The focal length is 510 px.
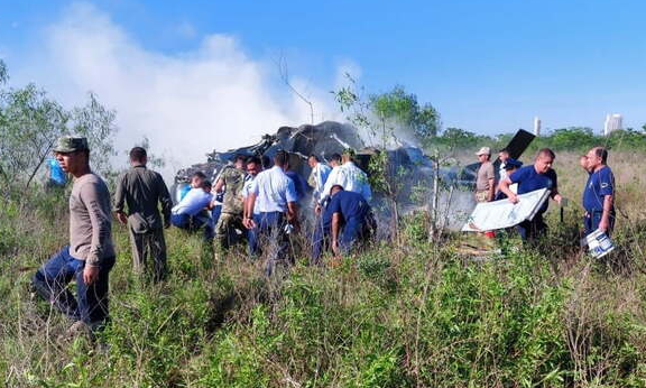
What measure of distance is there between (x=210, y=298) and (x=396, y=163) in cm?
508

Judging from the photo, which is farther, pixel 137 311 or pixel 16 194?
pixel 16 194

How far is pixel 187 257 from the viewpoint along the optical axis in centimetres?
573

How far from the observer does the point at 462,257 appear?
4.33 meters

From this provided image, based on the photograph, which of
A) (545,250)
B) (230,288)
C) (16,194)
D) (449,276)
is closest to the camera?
(449,276)

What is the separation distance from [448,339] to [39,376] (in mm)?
2242

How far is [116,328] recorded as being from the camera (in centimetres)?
333

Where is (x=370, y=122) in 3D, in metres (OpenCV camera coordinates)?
(0.51, -0.76, 5.39)

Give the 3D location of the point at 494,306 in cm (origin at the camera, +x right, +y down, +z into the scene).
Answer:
(100, 66, 298)

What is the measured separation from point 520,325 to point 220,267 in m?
3.31

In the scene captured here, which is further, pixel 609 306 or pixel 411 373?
pixel 609 306

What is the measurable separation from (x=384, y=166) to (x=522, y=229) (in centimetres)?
200

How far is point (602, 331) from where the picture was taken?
3.23 meters

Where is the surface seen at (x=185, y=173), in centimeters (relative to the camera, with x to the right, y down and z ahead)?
(-294, -44, 1083)

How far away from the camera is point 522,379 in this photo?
2690 millimetres

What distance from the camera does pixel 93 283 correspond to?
142 inches

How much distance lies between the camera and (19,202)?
732cm

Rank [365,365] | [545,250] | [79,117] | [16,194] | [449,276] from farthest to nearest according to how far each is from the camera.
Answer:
[79,117] > [16,194] > [545,250] > [449,276] > [365,365]

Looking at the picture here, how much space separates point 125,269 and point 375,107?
315cm

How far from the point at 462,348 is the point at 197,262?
3.53 meters

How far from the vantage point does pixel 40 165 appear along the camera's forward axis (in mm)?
7813

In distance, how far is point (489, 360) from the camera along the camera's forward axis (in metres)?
2.88

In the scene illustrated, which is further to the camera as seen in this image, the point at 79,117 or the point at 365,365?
the point at 79,117
